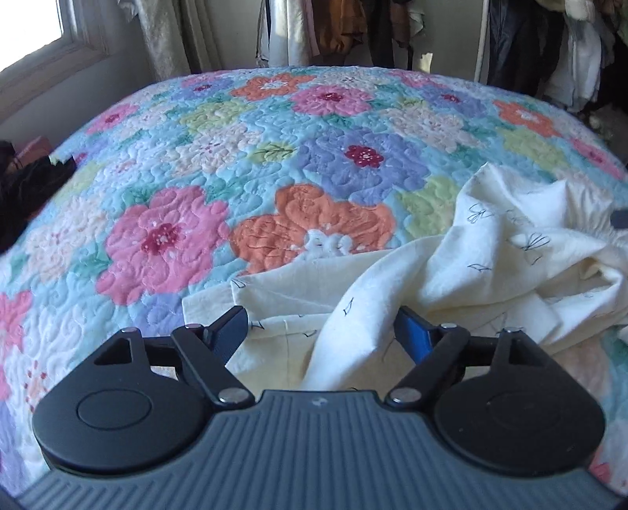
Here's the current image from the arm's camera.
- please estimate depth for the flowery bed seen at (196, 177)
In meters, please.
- 0.355 meters.
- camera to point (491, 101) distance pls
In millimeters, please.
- 533 millimeters.
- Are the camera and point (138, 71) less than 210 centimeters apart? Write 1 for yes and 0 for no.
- 1
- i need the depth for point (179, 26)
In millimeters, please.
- 905 millimeters.
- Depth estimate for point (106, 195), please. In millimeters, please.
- 338 millimeters.
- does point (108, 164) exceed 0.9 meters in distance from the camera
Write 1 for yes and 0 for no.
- 0
